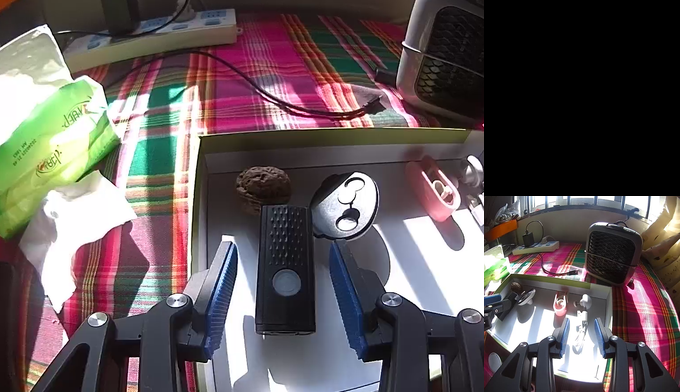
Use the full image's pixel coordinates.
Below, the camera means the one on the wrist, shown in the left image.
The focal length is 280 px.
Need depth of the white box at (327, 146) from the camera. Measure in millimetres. Maybe 167 mm.
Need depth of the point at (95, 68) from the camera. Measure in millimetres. Maybe 298 mm.
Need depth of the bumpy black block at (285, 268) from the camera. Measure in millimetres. Maybe 123 mm.
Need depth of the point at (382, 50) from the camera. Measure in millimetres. Maybe 300 mm.
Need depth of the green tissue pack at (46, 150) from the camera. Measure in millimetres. Maybe 164 mm.
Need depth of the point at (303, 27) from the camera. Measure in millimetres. Maybe 337 mm.
